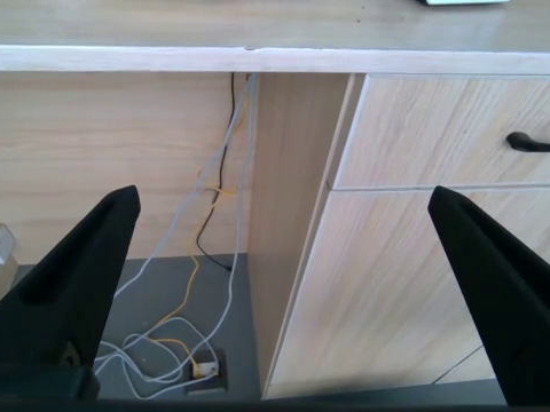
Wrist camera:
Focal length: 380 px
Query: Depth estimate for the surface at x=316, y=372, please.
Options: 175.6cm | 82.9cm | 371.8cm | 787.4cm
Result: 82.9cm
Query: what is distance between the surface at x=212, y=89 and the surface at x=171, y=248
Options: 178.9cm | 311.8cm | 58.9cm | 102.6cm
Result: 58.9cm
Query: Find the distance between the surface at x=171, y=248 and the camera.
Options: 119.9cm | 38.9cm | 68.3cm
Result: 119.9cm
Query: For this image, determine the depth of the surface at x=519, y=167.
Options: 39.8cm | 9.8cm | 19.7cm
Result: 39.8cm
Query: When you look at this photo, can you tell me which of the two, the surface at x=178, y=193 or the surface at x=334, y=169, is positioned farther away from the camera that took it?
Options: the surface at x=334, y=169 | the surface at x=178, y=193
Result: the surface at x=178, y=193
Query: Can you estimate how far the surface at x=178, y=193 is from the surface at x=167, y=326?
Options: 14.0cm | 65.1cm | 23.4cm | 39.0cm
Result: 39.0cm
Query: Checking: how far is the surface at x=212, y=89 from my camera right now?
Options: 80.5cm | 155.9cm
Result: 80.5cm
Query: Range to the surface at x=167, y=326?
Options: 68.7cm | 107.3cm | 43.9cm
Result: 107.3cm
